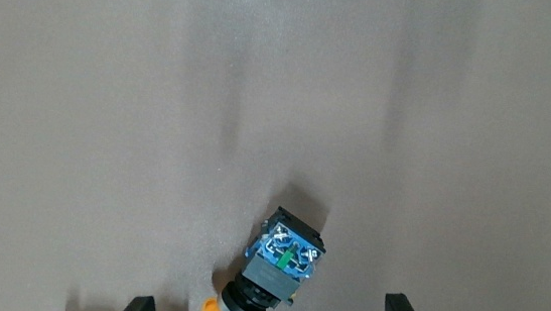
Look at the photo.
**Question:** Measure how far the switch is from the gripper's fingertips. (in inches) Format: JSON
**Answer:** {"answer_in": 2.3}

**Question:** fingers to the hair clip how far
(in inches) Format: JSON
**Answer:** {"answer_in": null}

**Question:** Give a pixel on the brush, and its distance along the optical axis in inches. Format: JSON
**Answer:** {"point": null, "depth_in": null}

